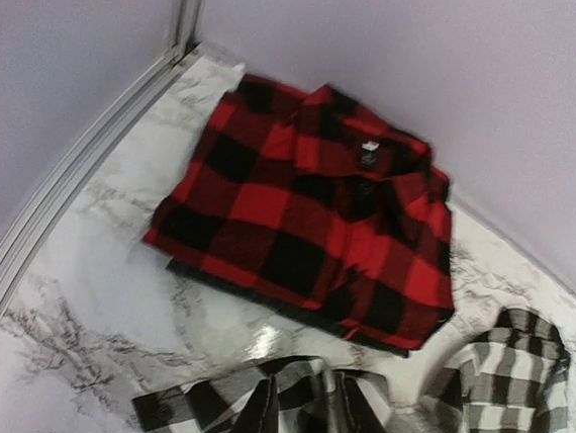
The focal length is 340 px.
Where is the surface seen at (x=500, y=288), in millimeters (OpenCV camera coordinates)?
(293, 101, 401)

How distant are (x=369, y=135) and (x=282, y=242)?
0.157 metres

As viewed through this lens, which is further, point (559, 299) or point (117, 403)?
point (559, 299)

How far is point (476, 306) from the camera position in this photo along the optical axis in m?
0.374

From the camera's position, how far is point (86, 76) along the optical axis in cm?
27.8

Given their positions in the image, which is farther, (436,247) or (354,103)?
(354,103)

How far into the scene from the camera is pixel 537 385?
13.75 inches

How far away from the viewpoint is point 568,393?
0.377 metres

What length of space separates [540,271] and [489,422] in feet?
0.906

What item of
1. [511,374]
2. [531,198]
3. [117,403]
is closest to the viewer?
[117,403]

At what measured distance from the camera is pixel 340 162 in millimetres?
290

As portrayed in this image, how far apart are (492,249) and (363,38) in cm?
33.3

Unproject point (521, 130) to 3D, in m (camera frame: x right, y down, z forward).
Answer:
(0.278, -0.104, 0.331)

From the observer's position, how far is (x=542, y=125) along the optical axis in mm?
313

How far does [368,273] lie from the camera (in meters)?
0.252

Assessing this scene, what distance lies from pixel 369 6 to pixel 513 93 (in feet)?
0.609

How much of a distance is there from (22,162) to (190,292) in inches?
7.65

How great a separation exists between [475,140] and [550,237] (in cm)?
23.4

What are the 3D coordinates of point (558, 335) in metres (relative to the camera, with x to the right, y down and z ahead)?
(0.420, 0.187, 0.393)

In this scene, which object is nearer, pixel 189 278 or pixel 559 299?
pixel 189 278

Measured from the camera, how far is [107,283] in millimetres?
254

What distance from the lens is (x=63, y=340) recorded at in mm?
223

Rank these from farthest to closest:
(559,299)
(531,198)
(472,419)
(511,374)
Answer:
(559,299)
(531,198)
(511,374)
(472,419)
